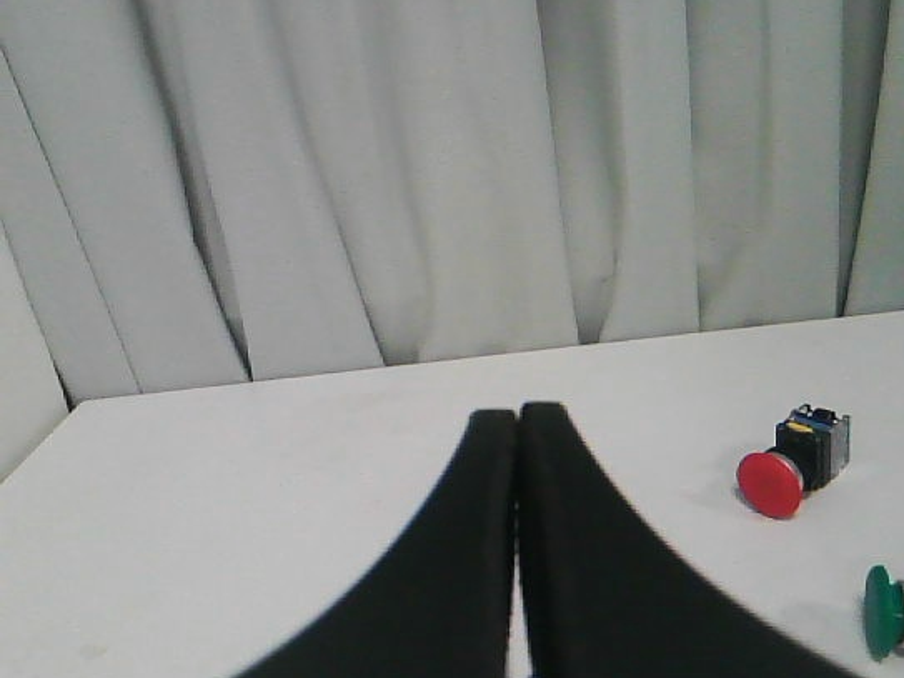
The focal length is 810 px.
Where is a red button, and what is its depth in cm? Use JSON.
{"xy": [771, 483], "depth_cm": 47.5}
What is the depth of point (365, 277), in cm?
68.4
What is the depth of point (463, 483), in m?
0.099
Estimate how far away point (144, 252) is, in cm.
65.1
